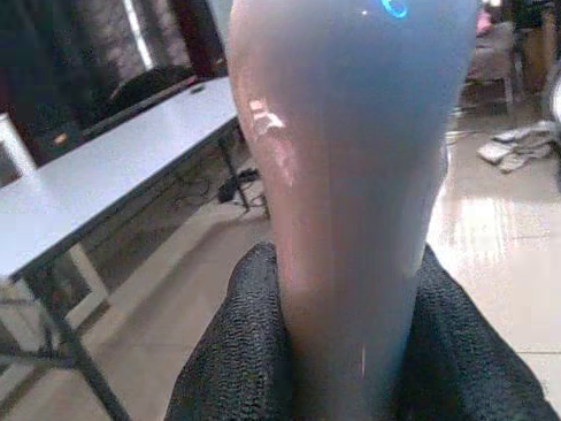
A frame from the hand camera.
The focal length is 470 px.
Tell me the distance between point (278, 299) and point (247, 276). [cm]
Roughly 0.9 cm in a straight line.
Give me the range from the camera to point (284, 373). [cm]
Estimated at 6.3 cm.
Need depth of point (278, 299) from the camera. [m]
Close to 0.069 m.
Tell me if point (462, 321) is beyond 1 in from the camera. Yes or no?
Yes.
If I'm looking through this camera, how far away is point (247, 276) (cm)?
7.6 cm from the camera.
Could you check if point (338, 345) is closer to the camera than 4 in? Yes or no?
Yes.
